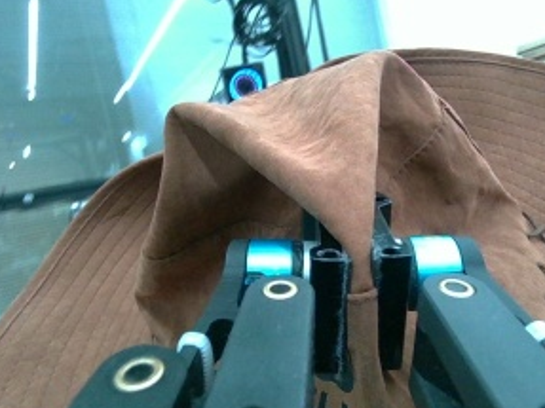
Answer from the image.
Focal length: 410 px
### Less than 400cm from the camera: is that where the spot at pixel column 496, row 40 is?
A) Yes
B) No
A

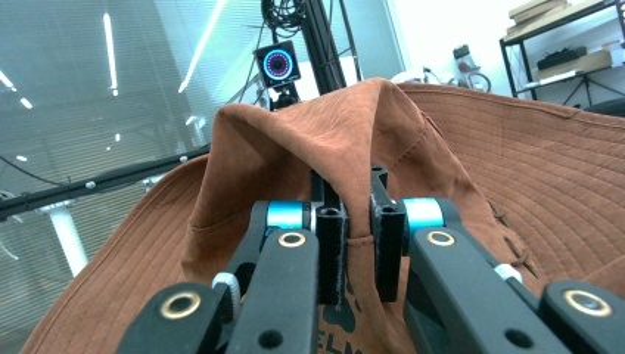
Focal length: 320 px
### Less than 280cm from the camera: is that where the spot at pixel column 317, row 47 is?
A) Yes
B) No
A

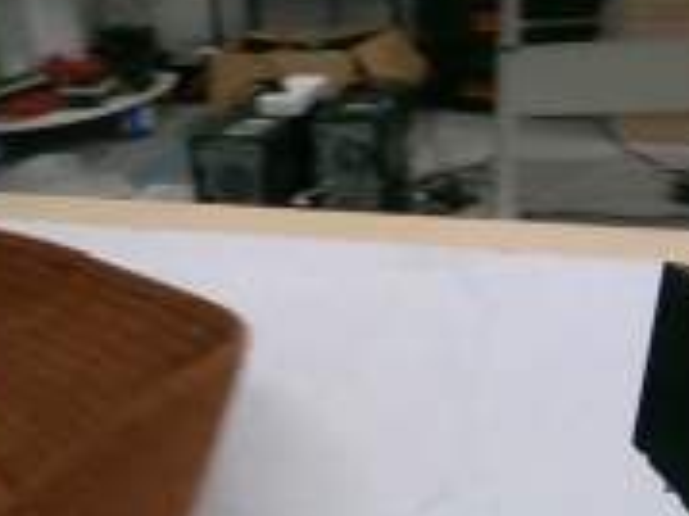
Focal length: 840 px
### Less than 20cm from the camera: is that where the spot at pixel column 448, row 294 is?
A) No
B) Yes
A

